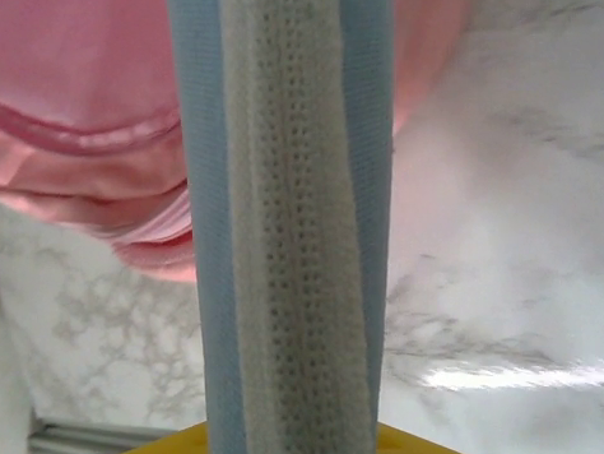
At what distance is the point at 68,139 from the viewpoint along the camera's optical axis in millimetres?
265

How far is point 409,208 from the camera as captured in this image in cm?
25.2

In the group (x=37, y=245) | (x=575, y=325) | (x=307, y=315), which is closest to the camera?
(x=307, y=315)

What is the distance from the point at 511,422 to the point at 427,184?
0.122 metres

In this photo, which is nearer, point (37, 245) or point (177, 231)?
point (177, 231)

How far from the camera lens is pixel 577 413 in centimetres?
21.7

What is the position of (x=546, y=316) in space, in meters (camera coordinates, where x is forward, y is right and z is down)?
(0.218, 0.107, 0.039)

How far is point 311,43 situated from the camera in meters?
0.057

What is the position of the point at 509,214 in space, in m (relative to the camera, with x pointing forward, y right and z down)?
(0.221, 0.091, -0.005)

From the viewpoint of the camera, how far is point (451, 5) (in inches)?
8.60

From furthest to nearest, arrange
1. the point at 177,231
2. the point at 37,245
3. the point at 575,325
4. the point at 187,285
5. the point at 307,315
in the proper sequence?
the point at 37,245, the point at 187,285, the point at 177,231, the point at 575,325, the point at 307,315

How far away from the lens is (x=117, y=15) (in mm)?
263

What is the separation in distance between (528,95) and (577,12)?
0.108 ft

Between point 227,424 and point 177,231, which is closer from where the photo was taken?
point 227,424

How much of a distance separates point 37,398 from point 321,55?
78.0cm

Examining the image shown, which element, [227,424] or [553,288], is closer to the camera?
[227,424]

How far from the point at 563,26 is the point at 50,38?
0.243 meters

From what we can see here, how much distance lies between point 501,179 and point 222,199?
18.7cm

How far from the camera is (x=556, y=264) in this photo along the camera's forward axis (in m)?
0.211

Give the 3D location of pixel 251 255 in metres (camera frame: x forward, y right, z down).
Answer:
(0.056, -0.006, 0.003)

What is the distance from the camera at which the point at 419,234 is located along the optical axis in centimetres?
25.1

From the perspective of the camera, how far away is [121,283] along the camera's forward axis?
1.509 ft

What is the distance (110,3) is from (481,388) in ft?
0.892
